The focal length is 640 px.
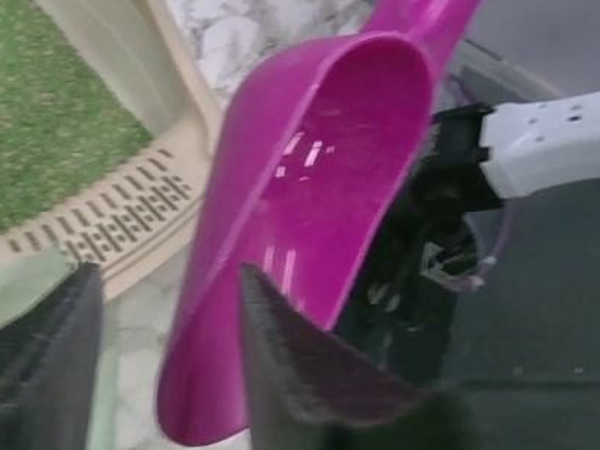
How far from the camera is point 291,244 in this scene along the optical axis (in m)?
0.204

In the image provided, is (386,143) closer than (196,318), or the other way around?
(196,318)

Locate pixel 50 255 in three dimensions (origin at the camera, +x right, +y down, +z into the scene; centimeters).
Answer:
(-12.0, 1.5, 29.4)

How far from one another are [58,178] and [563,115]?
389 millimetres

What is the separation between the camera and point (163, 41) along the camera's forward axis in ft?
1.523

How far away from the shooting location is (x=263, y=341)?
98 millimetres

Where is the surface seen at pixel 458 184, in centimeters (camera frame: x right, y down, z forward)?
(12.5, -3.4, 54.1)

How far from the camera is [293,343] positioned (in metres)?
0.097

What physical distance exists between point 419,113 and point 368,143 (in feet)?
0.057

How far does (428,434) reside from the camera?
0.040 m

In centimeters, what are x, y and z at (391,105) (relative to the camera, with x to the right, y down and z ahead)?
(2.7, -3.6, 19.5)

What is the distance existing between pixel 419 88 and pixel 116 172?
307mm

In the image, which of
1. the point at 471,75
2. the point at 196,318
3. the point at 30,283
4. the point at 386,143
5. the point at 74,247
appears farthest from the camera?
the point at 471,75

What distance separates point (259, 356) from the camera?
9.7cm

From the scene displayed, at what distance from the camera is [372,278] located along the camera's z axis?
617 millimetres

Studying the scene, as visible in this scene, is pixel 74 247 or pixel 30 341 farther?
pixel 74 247

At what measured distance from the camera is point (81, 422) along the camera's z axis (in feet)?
0.363

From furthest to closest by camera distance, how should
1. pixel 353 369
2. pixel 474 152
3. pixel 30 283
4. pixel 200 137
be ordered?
1. pixel 474 152
2. pixel 200 137
3. pixel 30 283
4. pixel 353 369

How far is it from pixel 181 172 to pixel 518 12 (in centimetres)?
52.7

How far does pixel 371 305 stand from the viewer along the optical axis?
60.9 cm

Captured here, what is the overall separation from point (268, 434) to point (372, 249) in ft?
1.791

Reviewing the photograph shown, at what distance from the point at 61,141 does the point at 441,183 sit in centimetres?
31.7

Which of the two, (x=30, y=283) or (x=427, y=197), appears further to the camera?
(x=427, y=197)
